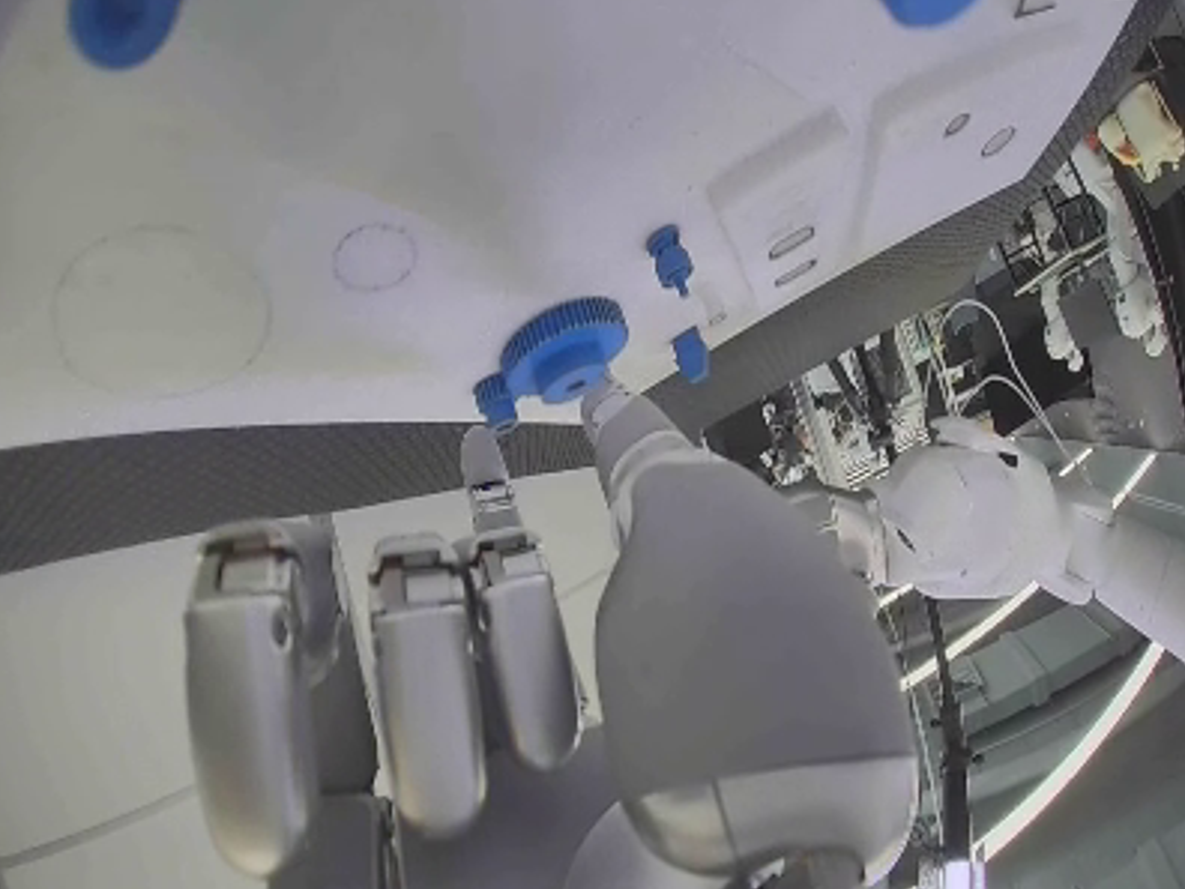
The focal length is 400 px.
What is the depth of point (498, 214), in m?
0.10
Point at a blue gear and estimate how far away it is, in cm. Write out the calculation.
Pixel: (570, 348)
Opposite edges: (516, 396), (611, 301)
Size in pixels = sqrt((611 - 516)^2 + (396 - 301)^2) = 134 px
Actual size: about 5.8 cm
Depth = focal length * actual size / size in pixels = 400 * 5.8 / 134 = 17.3 cm
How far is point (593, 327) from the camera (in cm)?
17.1
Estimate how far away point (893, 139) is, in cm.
10.7
